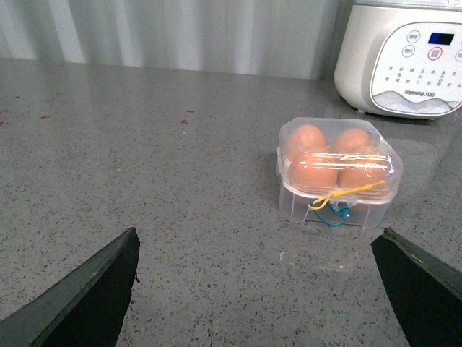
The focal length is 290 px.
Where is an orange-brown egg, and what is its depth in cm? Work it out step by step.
Position in the image: (312, 173)
Endpoints: (287, 175), (336, 170)
Size in pixels = sqrt((336 - 287)**2 + (175 - 170)**2) = 49 px
Physical size ~ 4.0 cm
Depth = focal length * physical size / size in pixels = 290 * 4.0 / 49 = 23.7 cm
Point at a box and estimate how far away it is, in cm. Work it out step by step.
Position in the image: (341, 171)
Endpoints: (277, 168), (400, 176)
Size in pixels = sqrt((400 - 277)**2 + (176 - 168)**2) = 123 px
Physical size ~ 9.9 cm
Depth = focal length * physical size / size in pixels = 290 * 9.9 / 123 = 23.3 cm
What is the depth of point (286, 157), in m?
0.263
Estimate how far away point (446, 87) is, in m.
0.432
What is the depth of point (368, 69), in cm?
44.8
